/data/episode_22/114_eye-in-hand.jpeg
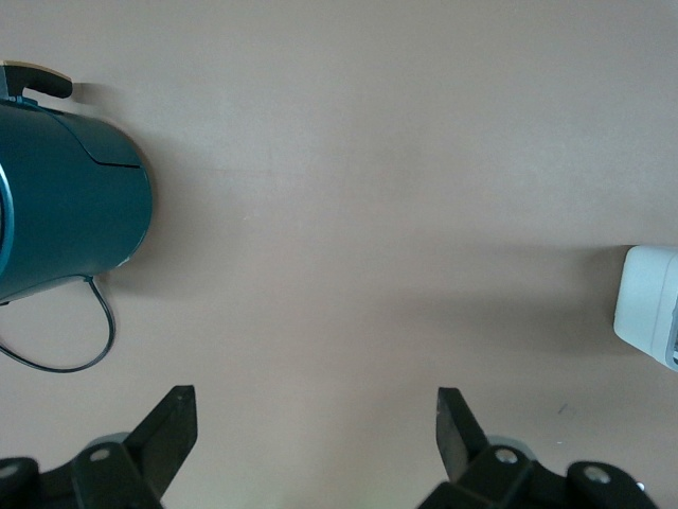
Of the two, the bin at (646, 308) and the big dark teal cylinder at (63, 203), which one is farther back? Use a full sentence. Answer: Between the big dark teal cylinder at (63, 203) and the bin at (646, 308), the one that lies farther from the camera is the bin.
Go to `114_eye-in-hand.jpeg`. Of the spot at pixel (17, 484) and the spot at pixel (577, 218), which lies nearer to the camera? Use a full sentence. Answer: Of the two, the spot at pixel (17, 484) and the spot at pixel (577, 218), the one nearest the camera is the spot at pixel (17, 484).
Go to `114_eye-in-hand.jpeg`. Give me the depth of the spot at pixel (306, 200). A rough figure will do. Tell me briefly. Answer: The depth of the spot at pixel (306, 200) is 60 cm.
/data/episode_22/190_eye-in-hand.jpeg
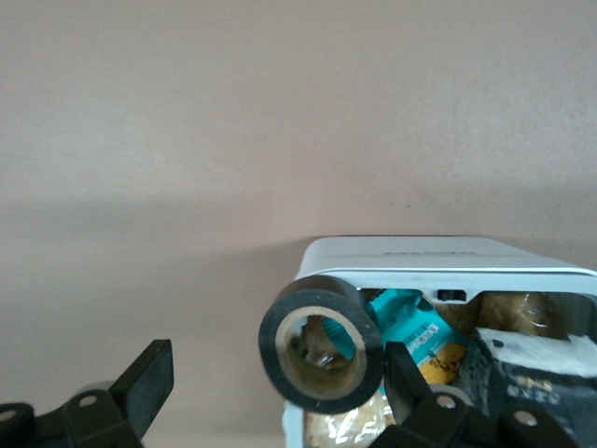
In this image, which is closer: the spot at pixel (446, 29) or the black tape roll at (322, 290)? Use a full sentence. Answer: The spot at pixel (446, 29) and the black tape roll at (322, 290) differ in depth, and the closer of them is the black tape roll at (322, 290).
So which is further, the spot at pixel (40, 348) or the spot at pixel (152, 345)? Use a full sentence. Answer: Between the spot at pixel (152, 345) and the spot at pixel (40, 348), the one that lies farther from the camera is the spot at pixel (40, 348).
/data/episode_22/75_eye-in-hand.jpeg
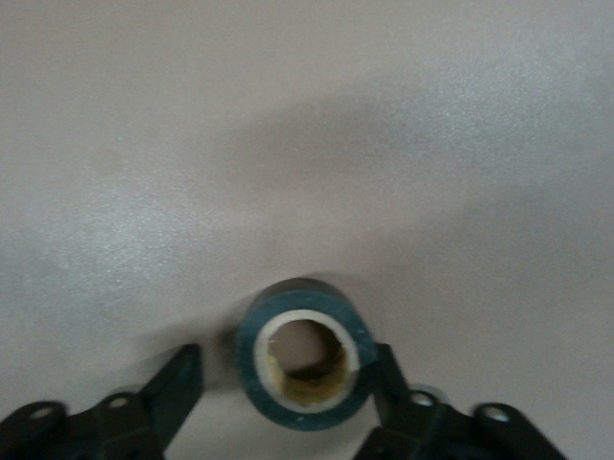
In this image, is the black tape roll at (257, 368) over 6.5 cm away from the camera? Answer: Yes.
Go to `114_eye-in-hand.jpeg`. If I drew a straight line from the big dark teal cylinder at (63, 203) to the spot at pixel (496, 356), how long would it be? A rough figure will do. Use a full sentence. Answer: A straight line from the big dark teal cylinder at (63, 203) to the spot at pixel (496, 356) would be 60 cm long.
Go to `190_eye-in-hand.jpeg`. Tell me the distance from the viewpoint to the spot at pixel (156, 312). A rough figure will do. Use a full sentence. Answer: The estimated depth of the spot at pixel (156, 312) from the camera is 29 cm.
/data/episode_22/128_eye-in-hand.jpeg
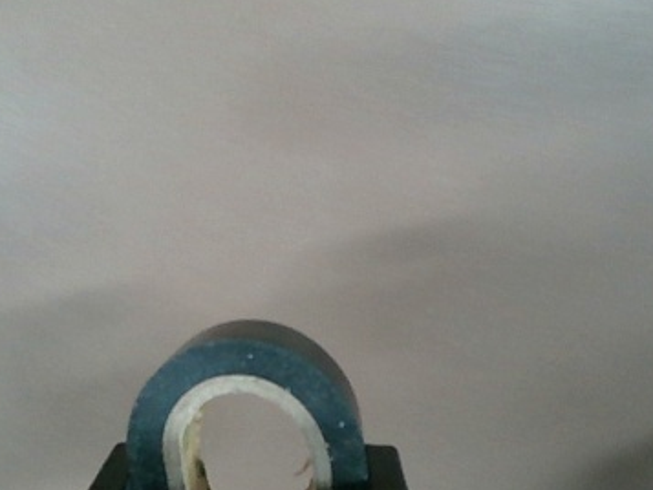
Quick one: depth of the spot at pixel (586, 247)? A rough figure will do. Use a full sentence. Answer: The photo places the spot at pixel (586, 247) at a depth of 25 cm.
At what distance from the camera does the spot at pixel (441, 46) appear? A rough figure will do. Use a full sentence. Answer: Looking through the camera, the spot at pixel (441, 46) is about 24 cm away.
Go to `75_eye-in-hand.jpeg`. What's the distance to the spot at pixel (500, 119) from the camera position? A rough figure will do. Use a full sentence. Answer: By my estimate, the spot at pixel (500, 119) is 14 cm from the camera.
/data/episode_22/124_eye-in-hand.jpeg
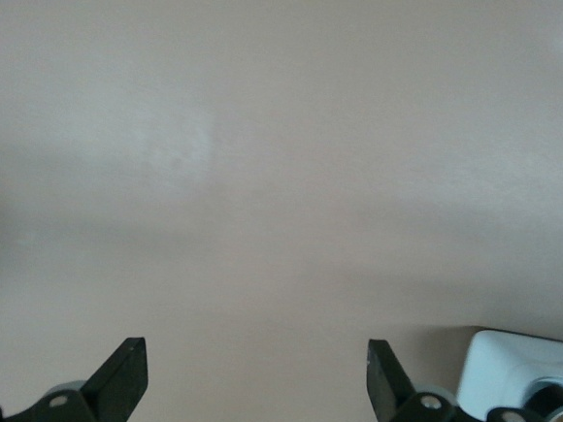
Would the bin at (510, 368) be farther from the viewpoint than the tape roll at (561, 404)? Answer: Yes.
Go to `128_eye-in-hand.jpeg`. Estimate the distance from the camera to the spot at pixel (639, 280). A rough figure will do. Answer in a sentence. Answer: The distance between the camera and the spot at pixel (639, 280) comes out to 26 cm.
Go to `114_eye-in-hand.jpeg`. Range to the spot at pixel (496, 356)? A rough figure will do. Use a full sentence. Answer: The spot at pixel (496, 356) has a depth from the camera of 62 cm.
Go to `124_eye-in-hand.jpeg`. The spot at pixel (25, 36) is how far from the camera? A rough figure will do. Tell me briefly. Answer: The spot at pixel (25, 36) sits 43 cm from the camera.
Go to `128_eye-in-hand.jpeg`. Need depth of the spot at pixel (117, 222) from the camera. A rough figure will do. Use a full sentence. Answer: The camera sees the spot at pixel (117, 222) at a depth of 24 cm.
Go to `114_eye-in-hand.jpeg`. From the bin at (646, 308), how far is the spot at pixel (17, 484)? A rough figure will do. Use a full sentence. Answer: A string stretched from the bin at (646, 308) to the spot at pixel (17, 484) would measure 65 cm.
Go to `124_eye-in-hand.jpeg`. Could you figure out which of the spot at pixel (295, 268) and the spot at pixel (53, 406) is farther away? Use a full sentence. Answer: Between the spot at pixel (295, 268) and the spot at pixel (53, 406), the one lying at greater depth is the spot at pixel (295, 268).
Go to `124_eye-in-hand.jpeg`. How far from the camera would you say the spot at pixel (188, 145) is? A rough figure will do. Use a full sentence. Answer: Seen from the camera, the spot at pixel (188, 145) lies at a depth of 43 cm.
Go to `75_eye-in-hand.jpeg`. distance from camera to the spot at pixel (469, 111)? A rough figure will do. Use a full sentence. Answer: The photo places the spot at pixel (469, 111) at a depth of 14 cm.
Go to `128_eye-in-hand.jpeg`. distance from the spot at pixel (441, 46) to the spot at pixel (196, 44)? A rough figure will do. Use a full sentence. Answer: The real-world distance between the spot at pixel (441, 46) and the spot at pixel (196, 44) is approximately 8 cm.
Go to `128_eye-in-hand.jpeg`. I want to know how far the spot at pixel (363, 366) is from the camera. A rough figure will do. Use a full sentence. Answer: Along the camera's viewing axis, the spot at pixel (363, 366) is 25 cm out.
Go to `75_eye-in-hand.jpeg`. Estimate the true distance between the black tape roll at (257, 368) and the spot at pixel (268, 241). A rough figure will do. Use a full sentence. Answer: A straight line from the black tape roll at (257, 368) to the spot at pixel (268, 241) would be 4 cm long.
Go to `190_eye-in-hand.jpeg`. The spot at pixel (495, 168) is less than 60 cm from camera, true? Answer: Yes.
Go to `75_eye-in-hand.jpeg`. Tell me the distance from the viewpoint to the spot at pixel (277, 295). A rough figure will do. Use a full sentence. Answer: The photo places the spot at pixel (277, 295) at a depth of 12 cm.
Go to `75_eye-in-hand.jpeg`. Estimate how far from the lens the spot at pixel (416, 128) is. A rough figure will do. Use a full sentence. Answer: Seen from the camera, the spot at pixel (416, 128) lies at a depth of 14 cm.
